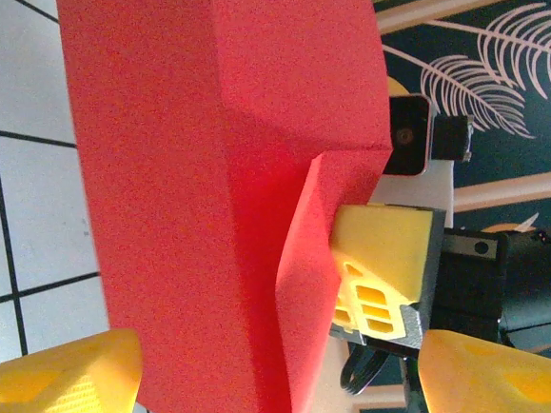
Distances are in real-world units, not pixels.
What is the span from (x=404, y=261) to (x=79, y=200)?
25.1cm

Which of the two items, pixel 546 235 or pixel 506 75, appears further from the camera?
pixel 506 75

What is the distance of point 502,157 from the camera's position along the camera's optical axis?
2.141ft

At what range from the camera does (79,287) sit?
26.9 cm

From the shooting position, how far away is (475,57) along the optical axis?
26.43 inches

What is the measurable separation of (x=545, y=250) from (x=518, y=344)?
0.064 meters

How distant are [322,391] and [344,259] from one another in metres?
0.722

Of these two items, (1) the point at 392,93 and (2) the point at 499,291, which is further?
(1) the point at 392,93

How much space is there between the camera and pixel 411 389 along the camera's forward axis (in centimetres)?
25.6

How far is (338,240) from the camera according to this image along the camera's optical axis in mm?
122

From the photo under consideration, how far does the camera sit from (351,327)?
16.0cm

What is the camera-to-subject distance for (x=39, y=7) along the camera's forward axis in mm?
278

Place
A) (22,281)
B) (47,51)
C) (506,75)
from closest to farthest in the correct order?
(22,281) < (47,51) < (506,75)

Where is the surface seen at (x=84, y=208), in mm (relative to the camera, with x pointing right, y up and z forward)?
(-147, -2, 287)

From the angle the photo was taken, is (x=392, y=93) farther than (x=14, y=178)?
Yes

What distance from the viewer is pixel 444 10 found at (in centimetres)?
68.8

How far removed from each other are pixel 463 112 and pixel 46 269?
686 mm

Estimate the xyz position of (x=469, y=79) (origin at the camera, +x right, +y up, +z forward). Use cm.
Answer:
(34.8, 22.8, 67.4)

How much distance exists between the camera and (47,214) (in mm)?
254

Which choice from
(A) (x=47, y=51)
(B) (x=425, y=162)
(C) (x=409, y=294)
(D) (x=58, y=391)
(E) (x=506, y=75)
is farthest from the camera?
(E) (x=506, y=75)

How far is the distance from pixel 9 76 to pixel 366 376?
322 mm

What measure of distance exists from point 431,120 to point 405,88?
0.569 meters

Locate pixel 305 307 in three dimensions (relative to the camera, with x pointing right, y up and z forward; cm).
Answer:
(1.0, -3.2, 11.7)
